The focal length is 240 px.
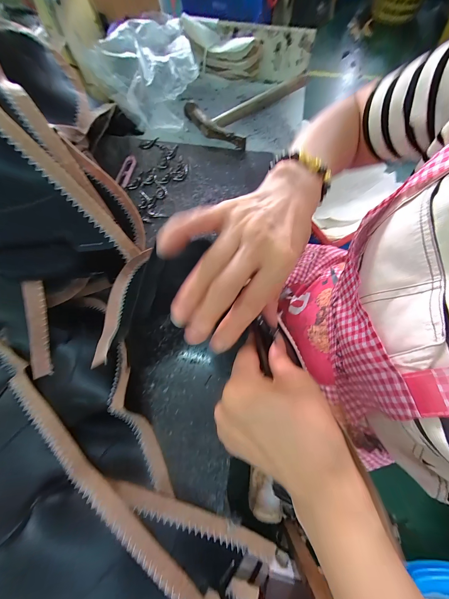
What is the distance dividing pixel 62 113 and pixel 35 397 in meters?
0.372

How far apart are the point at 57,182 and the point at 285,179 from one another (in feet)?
0.711

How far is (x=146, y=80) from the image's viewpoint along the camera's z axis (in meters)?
0.394

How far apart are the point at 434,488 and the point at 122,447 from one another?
13.01 inches

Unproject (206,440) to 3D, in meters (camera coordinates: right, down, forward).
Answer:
(-0.020, 0.161, 0.269)

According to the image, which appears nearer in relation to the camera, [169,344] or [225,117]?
[169,344]

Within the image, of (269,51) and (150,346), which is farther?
(269,51)

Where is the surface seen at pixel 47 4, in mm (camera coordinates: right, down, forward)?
(-261, -435, 347)

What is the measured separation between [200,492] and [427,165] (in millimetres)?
390

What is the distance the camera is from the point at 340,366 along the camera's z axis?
259 mm

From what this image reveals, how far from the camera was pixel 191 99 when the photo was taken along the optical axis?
0.465m

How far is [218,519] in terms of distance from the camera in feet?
0.801

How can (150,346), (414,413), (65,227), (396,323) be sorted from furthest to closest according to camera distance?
(150,346) → (65,227) → (396,323) → (414,413)

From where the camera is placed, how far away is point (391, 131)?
24.7 centimetres

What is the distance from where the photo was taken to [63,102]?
32.3 cm

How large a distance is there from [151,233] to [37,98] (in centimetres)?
21.6

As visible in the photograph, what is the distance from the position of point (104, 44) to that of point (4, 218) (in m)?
0.408

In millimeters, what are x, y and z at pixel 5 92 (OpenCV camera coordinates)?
(-201, -190, 216)

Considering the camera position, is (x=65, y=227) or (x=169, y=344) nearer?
(x=65, y=227)

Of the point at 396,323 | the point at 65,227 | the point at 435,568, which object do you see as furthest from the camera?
the point at 435,568

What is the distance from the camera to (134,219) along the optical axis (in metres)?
0.313

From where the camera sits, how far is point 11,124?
20.6 centimetres

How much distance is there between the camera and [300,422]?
0.466 ft
